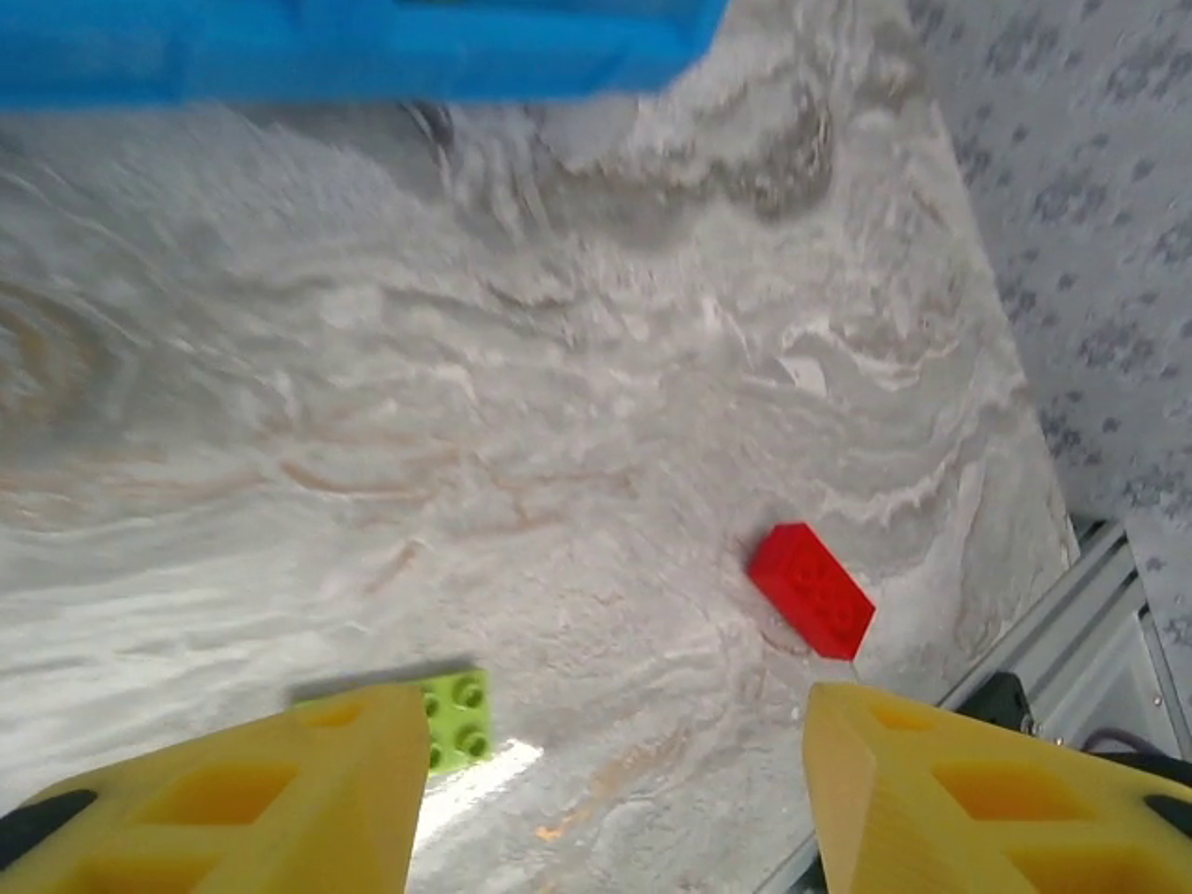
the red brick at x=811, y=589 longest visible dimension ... 3 in
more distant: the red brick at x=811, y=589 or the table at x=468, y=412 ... the red brick
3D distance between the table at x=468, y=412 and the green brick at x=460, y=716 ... 4 in
